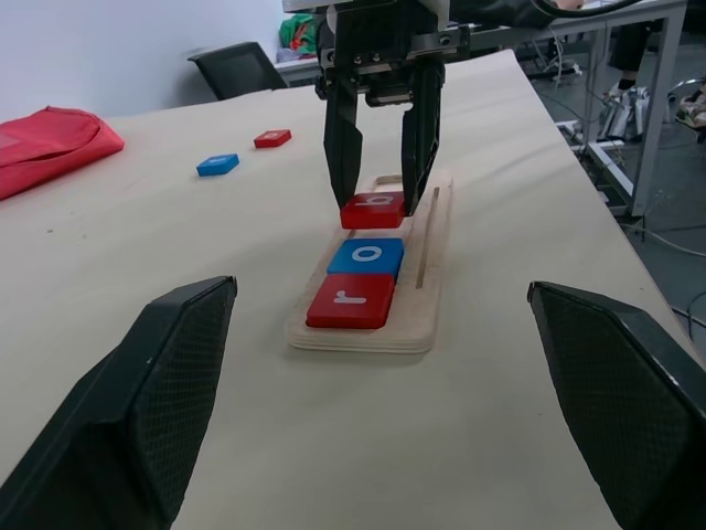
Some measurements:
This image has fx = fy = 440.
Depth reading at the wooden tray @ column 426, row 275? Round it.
Around 18 centimetres.
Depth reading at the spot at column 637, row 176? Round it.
Around 144 centimetres.
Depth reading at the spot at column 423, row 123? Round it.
Around 21 centimetres.
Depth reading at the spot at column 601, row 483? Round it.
Around 7 centimetres.
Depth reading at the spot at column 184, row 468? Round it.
Around 7 centimetres.
